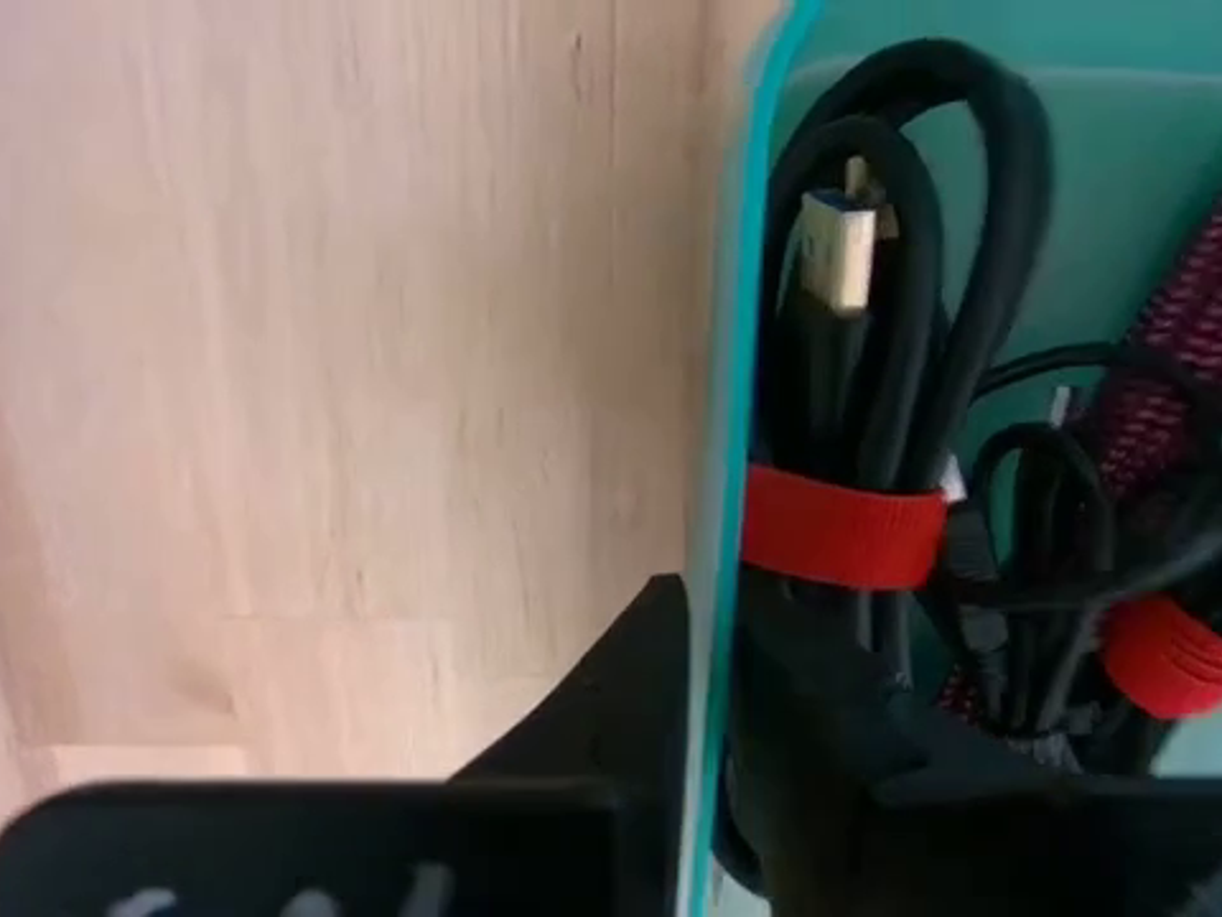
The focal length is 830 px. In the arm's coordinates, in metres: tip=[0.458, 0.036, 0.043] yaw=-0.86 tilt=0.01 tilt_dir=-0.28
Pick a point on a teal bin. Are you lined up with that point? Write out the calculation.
Teal bin: at (1164, 77)
Spot straight below the gripper: (692, 478)
Offset right in the picture ≈ 0.068 m
Offset up in the picture ≈ 0.067 m
Picture right, in the arm's axes = (cos(yaw), sin(yaw)) = (cos(-0.86), sin(-0.86)) = (0.652, -0.758)
Picture up, in the arm's axes = (-sin(yaw), cos(yaw)) = (0.758, 0.652)
Move = offset right × picture right + offset up × picture up = 0.068 × (0.652, -0.758) + 0.067 × (0.758, 0.652) = (0.095, -0.008) m
Target = tip + move = (0.458, 0.036) + (0.095, -0.008) = (0.553, 0.028) m
Distance to move = √(0.095² + (-0.008)²) = 0.095 m
Lined up (within 0.02 m)? 0.095 ≥ 0.02, so no
